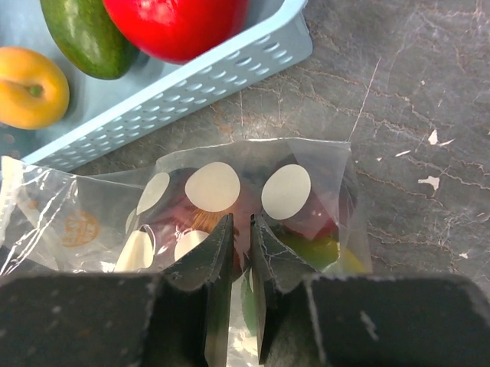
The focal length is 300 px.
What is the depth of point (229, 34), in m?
0.163
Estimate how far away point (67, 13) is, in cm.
17.8
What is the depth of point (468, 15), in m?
0.154
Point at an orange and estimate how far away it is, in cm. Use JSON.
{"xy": [34, 91], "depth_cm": 22.5}
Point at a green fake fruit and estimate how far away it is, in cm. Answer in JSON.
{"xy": [84, 32], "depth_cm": 18.3}
